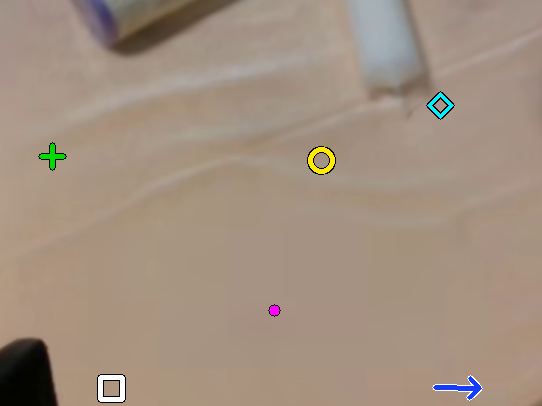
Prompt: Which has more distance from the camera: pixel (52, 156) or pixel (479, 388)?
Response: pixel (52, 156)

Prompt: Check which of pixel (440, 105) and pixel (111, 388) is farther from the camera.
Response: pixel (440, 105)

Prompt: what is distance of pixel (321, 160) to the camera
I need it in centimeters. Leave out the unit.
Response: 55.1

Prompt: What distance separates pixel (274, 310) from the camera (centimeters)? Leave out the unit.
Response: 47.6

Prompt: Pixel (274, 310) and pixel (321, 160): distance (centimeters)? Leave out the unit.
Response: 14.2

